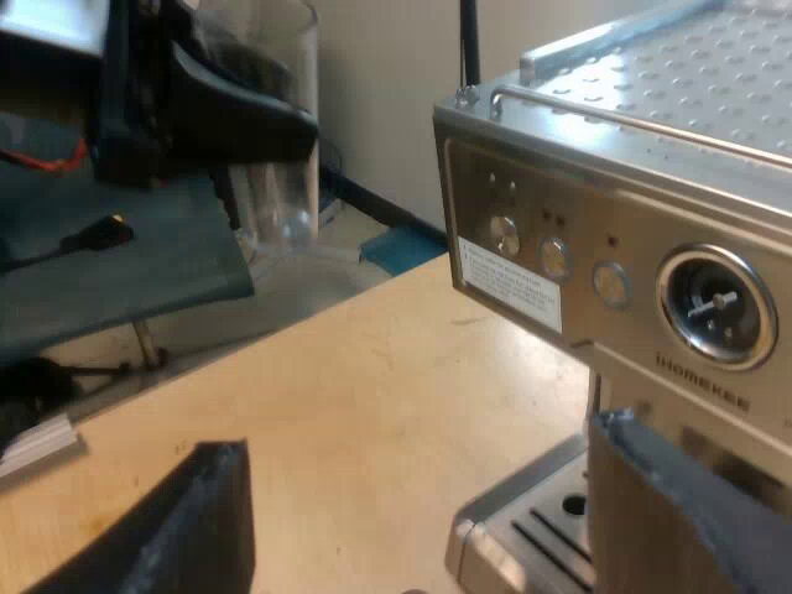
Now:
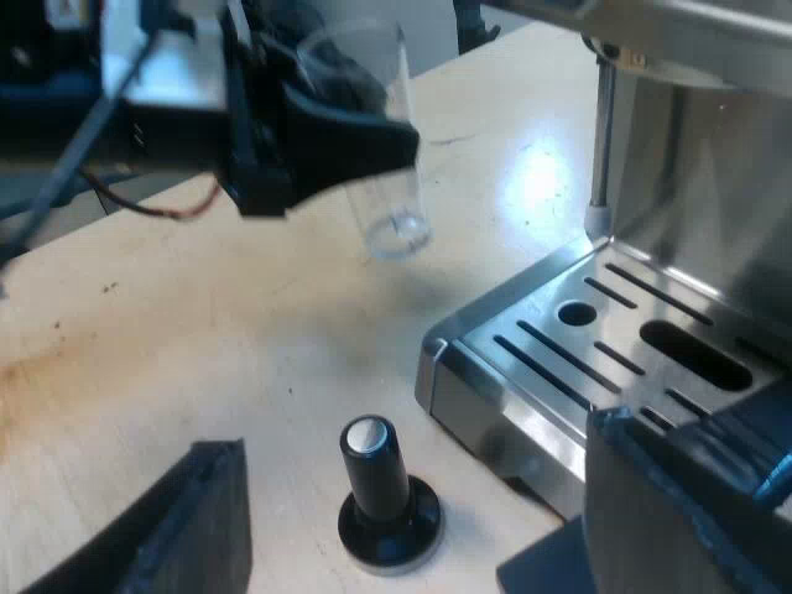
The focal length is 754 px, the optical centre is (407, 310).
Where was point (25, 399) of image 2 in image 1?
hidden
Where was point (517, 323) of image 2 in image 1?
[530, 510]
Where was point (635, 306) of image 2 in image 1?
hidden
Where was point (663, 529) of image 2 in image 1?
on the gripper
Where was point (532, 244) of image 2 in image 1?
[539, 424]
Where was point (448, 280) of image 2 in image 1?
[469, 454]
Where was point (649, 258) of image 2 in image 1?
hidden
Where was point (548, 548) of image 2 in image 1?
out of view
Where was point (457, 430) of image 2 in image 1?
out of view
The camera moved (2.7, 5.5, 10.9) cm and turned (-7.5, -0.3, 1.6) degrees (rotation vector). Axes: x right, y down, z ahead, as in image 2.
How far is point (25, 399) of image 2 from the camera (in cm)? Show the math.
Match in image 1: hidden, so can't triangulate
Estimated depth ~ 48.1 cm
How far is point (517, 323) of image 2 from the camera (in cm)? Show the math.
Match in image 1: (530, 510)
Lens distortion: small
Corrected for the turn = (530, 510) rotated by (7.5, 0.3, -1.6) degrees = (535, 404)
Disparity in y = 404 - 323 = 81 px
Pixels from centre = 404 - 310 = 94 px
Depth = (focal length * move down - pixels from centre * move ahead) / disparity = (754 * 5.5 - 94 * 10.9) / 81 = (4147 - 1024.6) / 81 = 3122.4 / 81 = 38.5 cm
